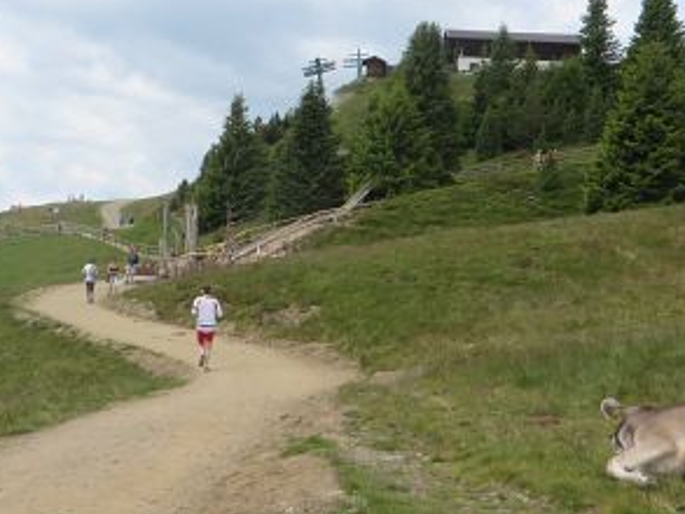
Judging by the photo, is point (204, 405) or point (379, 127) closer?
point (204, 405)

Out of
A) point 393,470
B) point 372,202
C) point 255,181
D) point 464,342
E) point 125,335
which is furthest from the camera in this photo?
point 255,181

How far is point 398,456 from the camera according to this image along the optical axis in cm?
1324

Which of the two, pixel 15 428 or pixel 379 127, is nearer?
pixel 15 428

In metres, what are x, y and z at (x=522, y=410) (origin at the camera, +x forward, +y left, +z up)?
(15.14, -3.07, -2.61)

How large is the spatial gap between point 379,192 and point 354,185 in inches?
90.0

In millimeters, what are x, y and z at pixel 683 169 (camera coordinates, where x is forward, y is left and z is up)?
(48820, -18884, 4842)

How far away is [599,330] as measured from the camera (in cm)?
2118

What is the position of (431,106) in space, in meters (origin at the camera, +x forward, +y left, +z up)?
(77.31, -7.75, 13.10)

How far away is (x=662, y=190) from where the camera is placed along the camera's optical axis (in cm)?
4784

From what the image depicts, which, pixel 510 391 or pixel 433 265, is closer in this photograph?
pixel 510 391

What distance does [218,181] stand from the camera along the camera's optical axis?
7814 centimetres

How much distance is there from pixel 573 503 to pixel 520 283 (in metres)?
19.8

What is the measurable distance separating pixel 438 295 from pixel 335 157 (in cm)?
4000

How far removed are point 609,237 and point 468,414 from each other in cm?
1948

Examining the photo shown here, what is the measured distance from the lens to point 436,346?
23607 millimetres

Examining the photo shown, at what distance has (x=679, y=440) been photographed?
9.87 metres

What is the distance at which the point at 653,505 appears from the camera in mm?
8989

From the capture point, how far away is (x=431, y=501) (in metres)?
10.4

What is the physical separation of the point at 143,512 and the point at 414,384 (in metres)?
9.09

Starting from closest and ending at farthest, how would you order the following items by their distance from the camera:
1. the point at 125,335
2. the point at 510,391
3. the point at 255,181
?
the point at 510,391 < the point at 125,335 < the point at 255,181

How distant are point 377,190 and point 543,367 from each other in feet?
151

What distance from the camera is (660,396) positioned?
14.5 m
